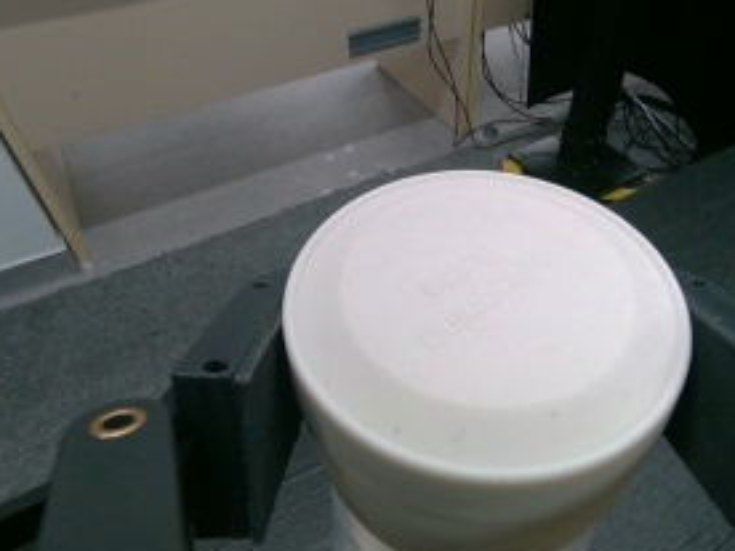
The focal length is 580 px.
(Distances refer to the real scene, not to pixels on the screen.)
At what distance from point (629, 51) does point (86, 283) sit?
1.59 metres

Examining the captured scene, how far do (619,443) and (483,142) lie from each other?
2.03 meters

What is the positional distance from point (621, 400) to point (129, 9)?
61.76 inches

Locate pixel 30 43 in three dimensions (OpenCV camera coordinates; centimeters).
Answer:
(-74.7, -51.7, 134.1)

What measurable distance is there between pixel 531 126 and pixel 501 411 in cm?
211.0

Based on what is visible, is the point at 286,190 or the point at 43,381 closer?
the point at 43,381

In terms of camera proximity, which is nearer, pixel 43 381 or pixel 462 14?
pixel 43 381

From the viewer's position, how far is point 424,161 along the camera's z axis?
197.5 cm

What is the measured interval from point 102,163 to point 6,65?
76.0cm

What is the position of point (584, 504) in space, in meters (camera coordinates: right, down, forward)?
(0.028, 0.030, 0.073)

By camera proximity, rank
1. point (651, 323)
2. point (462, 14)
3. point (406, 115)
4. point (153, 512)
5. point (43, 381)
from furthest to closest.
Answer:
point (406, 115) > point (462, 14) > point (43, 381) > point (651, 323) > point (153, 512)

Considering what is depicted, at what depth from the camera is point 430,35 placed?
70.12 inches

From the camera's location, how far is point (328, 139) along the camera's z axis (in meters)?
2.11

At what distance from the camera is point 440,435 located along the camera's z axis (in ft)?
0.23

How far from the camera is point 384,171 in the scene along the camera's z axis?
1950 millimetres

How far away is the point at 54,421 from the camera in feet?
4.35

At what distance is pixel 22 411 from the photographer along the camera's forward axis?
1.36m

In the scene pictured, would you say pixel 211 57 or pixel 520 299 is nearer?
pixel 520 299

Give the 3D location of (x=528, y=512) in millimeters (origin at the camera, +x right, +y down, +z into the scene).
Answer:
(20, 30, 71)

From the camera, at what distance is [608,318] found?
8.1 cm

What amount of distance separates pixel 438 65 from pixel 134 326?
1.24m

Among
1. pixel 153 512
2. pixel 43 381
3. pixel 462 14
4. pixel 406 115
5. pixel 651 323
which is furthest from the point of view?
pixel 406 115

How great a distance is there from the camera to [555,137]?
1957 mm
